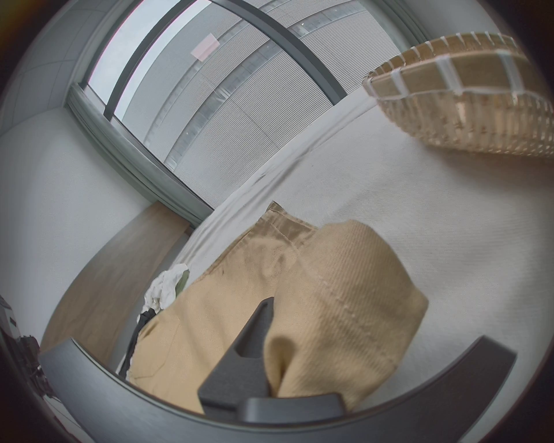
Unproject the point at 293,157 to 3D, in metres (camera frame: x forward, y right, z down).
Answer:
(0.417, 0.052, -0.188)

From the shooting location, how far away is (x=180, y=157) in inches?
43.08

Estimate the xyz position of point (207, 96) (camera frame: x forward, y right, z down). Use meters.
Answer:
(0.803, -0.484, -0.891)

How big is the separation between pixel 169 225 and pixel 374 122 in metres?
1.427

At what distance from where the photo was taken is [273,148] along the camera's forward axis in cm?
105.4

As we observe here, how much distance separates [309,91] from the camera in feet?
2.767

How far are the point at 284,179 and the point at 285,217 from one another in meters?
0.178

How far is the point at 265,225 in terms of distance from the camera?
7.58 inches

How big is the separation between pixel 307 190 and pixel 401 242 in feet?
0.521

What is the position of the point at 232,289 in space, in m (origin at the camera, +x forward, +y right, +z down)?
(0.153, -0.048, 0.075)

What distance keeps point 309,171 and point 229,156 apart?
3.393 feet

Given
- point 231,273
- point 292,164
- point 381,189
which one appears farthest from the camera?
point 292,164

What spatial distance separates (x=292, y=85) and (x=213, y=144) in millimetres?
740

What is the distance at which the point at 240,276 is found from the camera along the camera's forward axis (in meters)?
0.159

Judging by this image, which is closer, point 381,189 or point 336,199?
point 381,189

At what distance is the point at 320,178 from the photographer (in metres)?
0.210

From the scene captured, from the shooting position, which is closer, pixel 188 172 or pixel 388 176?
pixel 388 176

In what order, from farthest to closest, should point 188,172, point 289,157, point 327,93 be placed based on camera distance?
point 188,172
point 327,93
point 289,157

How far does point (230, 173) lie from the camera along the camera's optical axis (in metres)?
1.166

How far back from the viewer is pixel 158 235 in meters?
0.979

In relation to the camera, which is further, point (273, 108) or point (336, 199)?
point (273, 108)

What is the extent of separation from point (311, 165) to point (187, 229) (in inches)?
53.15

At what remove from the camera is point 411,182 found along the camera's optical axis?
0.088 meters
